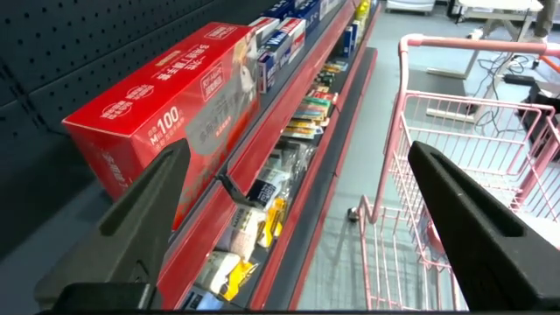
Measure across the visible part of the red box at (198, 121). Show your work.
True size ≈ 21.4 cm
Endpoints: (103, 184), (256, 83)
Size in the image = √((256 − 103)² + (184 − 83)²) = 183 px
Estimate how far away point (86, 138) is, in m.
0.22
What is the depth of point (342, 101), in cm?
121.4
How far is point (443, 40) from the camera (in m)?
0.75
